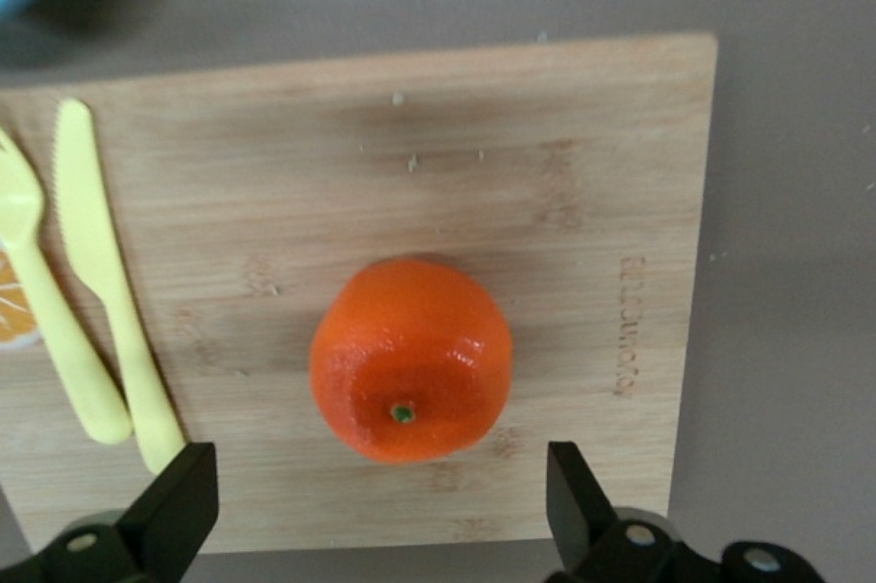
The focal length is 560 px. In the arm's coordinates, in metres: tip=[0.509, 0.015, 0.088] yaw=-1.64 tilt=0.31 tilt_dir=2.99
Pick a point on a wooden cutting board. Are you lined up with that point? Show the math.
Wooden cutting board: at (540, 165)
Going straight down, the gripper lands at: (388, 406)
Error right in the image ≈ 0.056 m
Error up in the image ≈ 0.065 m
Image right, in the arm's axes = (cos(yaw), sin(yaw)) = (cos(-1.64), sin(-1.64)) = (-0.069, -0.998)
Image up, in the arm's axes = (-sin(yaw), cos(yaw)) = (0.998, -0.069)
Move = error right * image right + error up * image up = 0.056 * (-0.069, -0.998) + 0.065 * (0.998, -0.069) = (0.061, -0.060) m
Target = tip + move = (0.509, 0.015) + (0.061, -0.060) = (0.570, -0.045) m
Length of the move = sqrt(0.061^2 + (-0.060)^2) = 0.086 m
Lined up (within 0.02 m)? 0.086 >= 0.02, so no
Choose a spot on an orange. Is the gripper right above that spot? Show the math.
Orange: at (412, 344)
Going straight down, the gripper lands at: (388, 406)
Error right in the image ≈ 0.008 m
Error up in the image ≈ 0.021 m
Image right, in the arm's axes = (cos(yaw), sin(yaw)) = (cos(-1.64), sin(-1.64)) = (-0.069, -0.998)
Image up, in the arm's axes = (-sin(yaw), cos(yaw)) = (0.998, -0.069)
Move = error right * image right + error up * image up = 0.008 * (-0.069, -0.998) + 0.021 * (0.998, -0.069) = (0.020, -0.009) m
Target = tip + move = (0.509, 0.015) + (0.020, -0.009) = (0.529, 0.006) m
Length of the move = sqrt(0.020^2 + (-0.009)^2) = 0.022 m
Lined up (within 0.02 m)? 0.022 >= 0.02, so no
